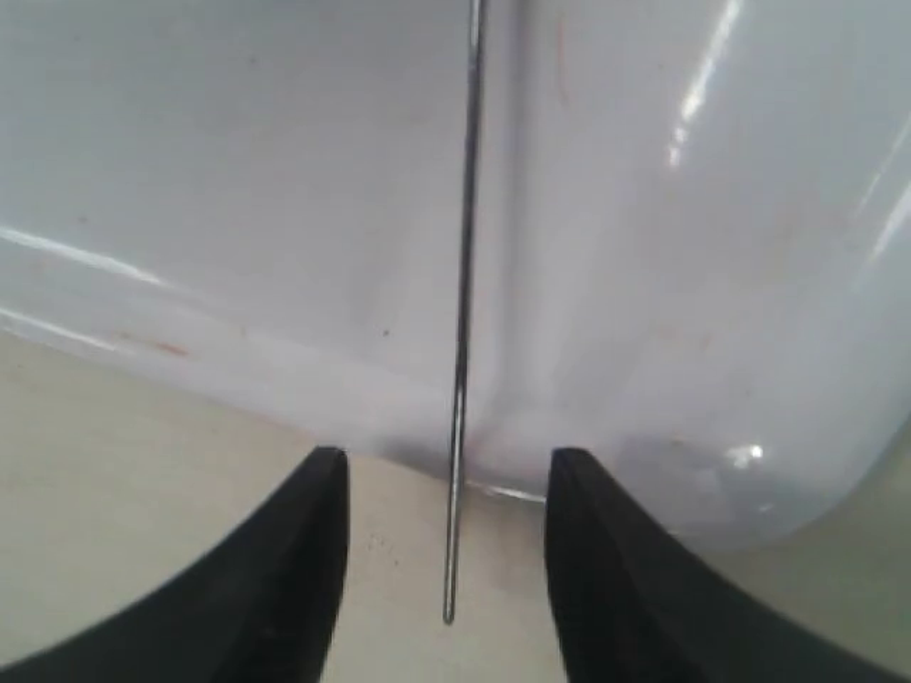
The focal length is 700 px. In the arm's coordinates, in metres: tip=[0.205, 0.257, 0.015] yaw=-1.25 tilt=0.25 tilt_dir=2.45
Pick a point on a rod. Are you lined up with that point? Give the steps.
Rod: at (463, 333)
Going straight down, the gripper lands at: (471, 429)
Gap right in the picture ≈ -0.003 m
Gap up in the picture ≈ 0.020 m
Picture right, in the arm's axes = (cos(yaw), sin(yaw)) = (cos(-1.25), sin(-1.25)) = (0.315, -0.949)
Picture up, in the arm's axes = (-sin(yaw), cos(yaw)) = (0.949, 0.315)
Move = gap right × picture right + gap up × picture up = -0.003 × (0.315, -0.949) + 0.020 × (0.949, 0.315) = (0.018, 0.009) m
Target = tip + move = (0.205, 0.257) + (0.018, 0.009) = (0.223, 0.266) m
Length of the move = √(0.018² + 0.009²) = 0.02012 m
Lined up (within 0.02 m)? 0.02012 ≥ 0.02, so no
